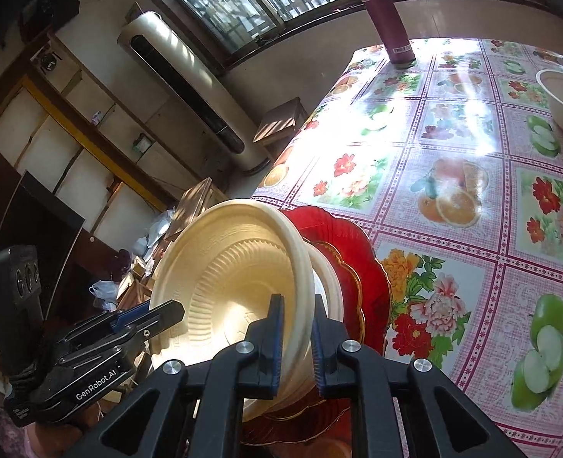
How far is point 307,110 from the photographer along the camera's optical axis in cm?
165.3

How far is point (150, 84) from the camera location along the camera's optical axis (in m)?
1.439

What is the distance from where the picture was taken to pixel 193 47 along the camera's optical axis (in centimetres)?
141.5

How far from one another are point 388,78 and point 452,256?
15.45 inches

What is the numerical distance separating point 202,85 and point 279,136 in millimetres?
867

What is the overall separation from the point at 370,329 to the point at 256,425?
0.372 feet

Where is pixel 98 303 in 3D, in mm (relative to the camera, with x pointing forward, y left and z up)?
(1400, 1470, -564)

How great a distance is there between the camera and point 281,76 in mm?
1460

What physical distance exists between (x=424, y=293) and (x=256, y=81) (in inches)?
75.06

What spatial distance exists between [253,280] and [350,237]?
0.081 meters

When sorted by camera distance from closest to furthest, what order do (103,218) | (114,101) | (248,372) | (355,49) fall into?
(248,372) → (355,49) → (114,101) → (103,218)

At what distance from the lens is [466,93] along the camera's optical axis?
0.233 meters

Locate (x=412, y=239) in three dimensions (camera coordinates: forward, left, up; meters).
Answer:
(0.187, -0.115, -0.009)

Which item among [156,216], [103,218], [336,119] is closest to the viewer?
[336,119]

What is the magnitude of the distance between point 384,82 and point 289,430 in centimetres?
52.1

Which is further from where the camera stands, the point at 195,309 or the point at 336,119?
the point at 336,119

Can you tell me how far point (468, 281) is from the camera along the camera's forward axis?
13.7 cm

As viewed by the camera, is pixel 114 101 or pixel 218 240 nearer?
pixel 218 240

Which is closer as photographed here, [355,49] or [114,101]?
[355,49]

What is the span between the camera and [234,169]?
2.212 m

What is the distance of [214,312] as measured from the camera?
19.0 centimetres

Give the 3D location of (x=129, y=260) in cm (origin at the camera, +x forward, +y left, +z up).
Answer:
(160.6, 121.7, -23.4)

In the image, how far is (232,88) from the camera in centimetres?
175.3
